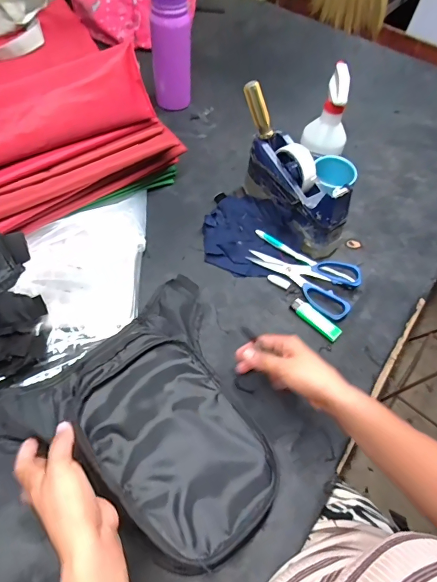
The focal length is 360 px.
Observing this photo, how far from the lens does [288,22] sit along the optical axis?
3.552 feet

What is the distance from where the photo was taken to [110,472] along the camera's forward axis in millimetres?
384

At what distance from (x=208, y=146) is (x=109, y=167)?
0.270 meters

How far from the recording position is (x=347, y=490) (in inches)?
20.41

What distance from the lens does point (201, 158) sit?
2.433ft

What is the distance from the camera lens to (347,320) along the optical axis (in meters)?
0.550

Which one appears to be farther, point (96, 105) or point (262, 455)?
point (96, 105)

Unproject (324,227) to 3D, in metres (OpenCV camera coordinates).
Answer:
(0.162, -0.098, 0.555)

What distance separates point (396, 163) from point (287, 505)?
0.693 meters

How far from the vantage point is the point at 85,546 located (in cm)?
27.7

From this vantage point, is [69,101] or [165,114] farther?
[165,114]

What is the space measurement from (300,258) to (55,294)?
0.383m

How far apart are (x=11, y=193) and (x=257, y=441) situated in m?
0.466

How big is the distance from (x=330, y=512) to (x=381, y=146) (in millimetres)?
712

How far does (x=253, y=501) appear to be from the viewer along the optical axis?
0.369 meters

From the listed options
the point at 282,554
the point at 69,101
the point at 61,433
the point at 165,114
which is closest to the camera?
the point at 61,433

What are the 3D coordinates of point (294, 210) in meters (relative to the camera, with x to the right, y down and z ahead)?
(0.122, -0.128, 0.582)

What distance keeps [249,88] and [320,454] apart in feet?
1.687

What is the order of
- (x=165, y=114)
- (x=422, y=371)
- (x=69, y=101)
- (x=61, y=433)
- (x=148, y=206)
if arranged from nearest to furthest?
1. (x=61, y=433)
2. (x=69, y=101)
3. (x=148, y=206)
4. (x=165, y=114)
5. (x=422, y=371)

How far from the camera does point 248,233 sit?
24.31 inches

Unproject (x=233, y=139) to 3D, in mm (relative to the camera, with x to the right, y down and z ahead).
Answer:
(31, -326, 783)

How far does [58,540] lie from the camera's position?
0.280 metres
